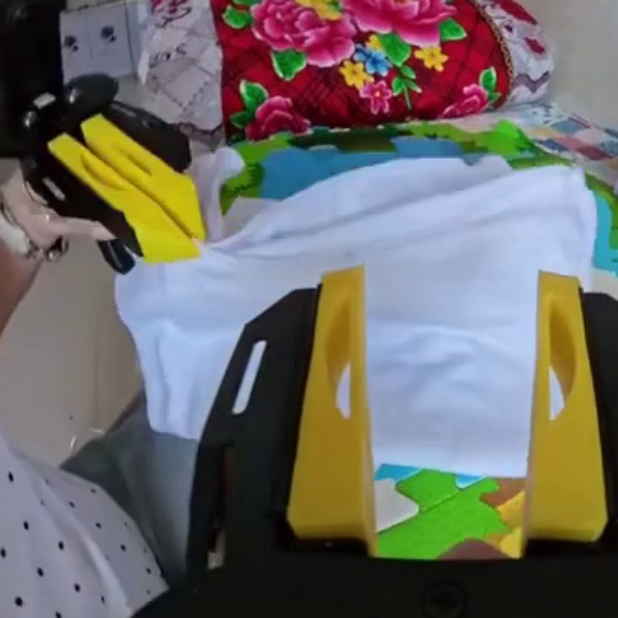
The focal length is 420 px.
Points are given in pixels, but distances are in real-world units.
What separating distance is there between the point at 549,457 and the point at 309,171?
66.3cm

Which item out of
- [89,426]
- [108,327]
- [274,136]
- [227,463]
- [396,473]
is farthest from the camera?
[108,327]

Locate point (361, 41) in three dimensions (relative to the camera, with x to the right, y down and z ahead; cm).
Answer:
(8.2, -56.7, 80.1)

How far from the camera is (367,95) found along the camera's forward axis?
0.78 meters

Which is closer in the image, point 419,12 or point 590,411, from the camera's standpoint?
point 590,411

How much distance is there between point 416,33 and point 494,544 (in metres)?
0.97

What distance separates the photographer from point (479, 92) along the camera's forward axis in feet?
2.74

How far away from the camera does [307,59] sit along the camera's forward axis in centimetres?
75.9

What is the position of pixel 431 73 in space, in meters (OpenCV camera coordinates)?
(0.238, -0.509, 0.801)

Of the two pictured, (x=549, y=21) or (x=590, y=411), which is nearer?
(x=590, y=411)

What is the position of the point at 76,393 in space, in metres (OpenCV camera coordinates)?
(-0.662, 0.235, 1.137)

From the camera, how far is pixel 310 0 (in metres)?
0.85

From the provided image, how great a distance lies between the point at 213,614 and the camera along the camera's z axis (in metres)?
0.05

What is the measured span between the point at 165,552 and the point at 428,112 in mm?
901

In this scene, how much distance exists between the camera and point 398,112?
80.7 cm

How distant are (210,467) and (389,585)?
39 millimetres

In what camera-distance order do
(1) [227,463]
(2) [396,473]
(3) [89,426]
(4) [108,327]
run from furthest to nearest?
1. (4) [108,327]
2. (3) [89,426]
3. (2) [396,473]
4. (1) [227,463]

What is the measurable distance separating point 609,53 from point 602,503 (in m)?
1.14

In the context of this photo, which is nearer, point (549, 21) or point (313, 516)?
point (313, 516)

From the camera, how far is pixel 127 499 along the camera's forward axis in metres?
0.49

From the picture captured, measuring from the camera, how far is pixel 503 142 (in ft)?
2.50

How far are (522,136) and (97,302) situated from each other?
1397mm

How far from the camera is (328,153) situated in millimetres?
721
